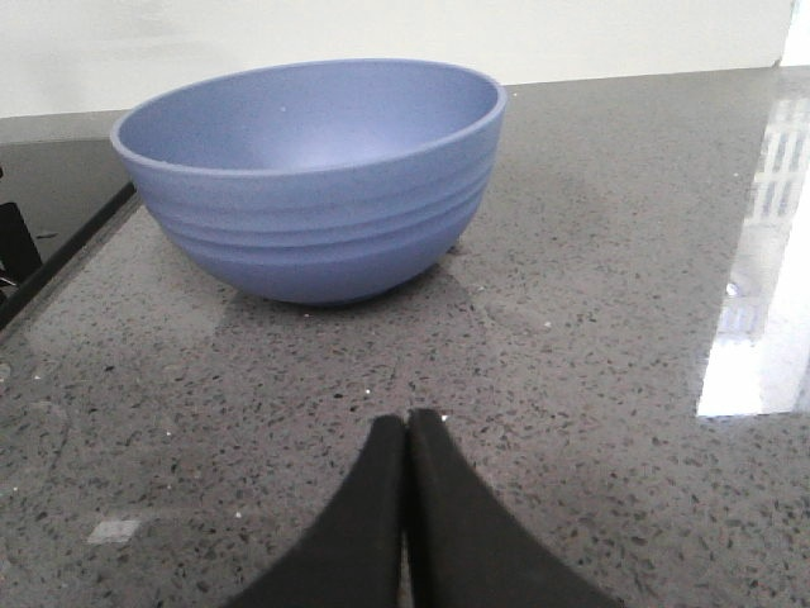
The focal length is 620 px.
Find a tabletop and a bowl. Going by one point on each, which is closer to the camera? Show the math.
Tabletop: at (606, 318), depth ≈ 23.5 cm
Bowl: at (310, 177), depth ≈ 18.1 cm
Comparison: 18.1 < 23.5
Closer to the camera: bowl
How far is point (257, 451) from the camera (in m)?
0.189
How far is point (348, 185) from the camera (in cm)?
18.5
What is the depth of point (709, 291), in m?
0.247
